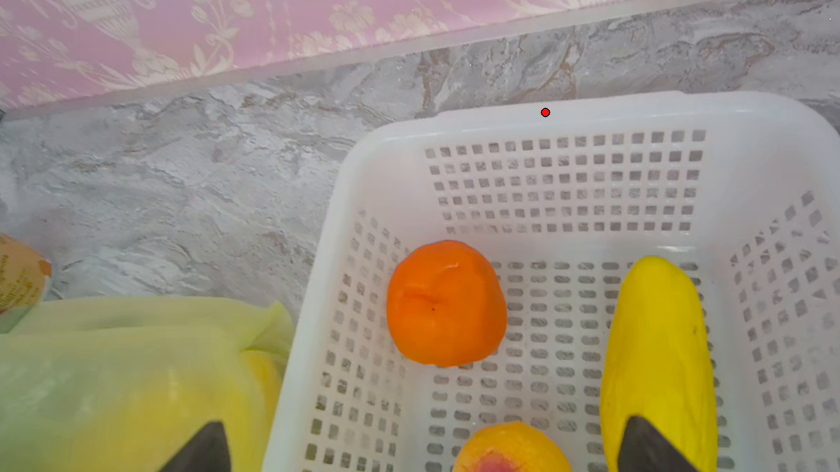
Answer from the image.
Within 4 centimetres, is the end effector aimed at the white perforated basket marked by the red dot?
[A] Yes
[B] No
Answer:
[B] No
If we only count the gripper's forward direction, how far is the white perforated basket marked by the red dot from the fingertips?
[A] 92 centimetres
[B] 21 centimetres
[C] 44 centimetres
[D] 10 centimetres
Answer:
[B] 21 centimetres
